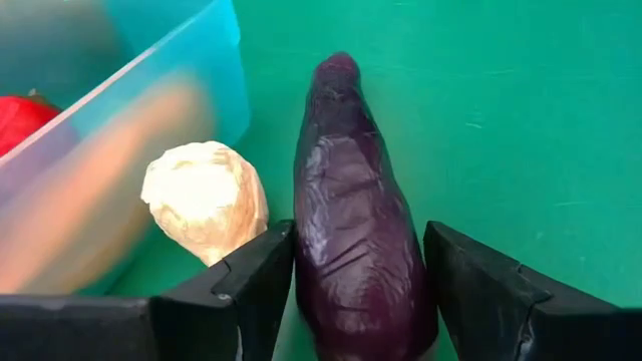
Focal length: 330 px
The gap between the jaw tips and the purple eggplant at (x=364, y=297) is about 30 millimeters.
